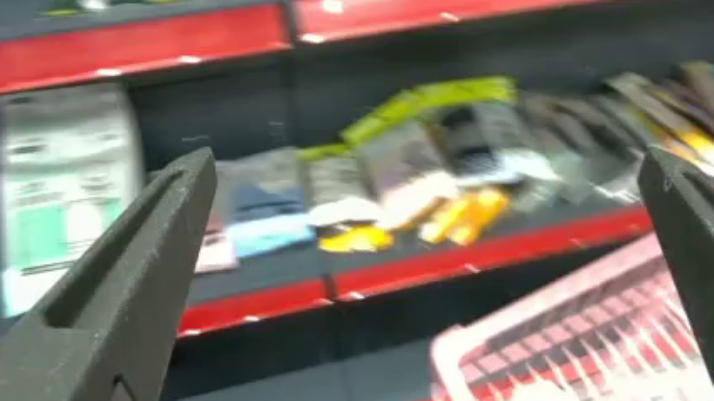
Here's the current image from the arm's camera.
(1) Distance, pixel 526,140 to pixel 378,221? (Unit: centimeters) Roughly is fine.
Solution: roughly 26 cm
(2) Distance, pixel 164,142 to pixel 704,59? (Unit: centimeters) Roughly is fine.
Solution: roughly 101 cm
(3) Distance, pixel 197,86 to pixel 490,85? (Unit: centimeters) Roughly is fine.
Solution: roughly 48 cm
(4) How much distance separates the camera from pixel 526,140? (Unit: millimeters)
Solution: roughly 839 mm
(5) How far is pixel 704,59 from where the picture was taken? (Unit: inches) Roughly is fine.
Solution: roughly 41 in
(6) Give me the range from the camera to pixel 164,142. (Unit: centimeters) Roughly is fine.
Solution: roughly 95 cm
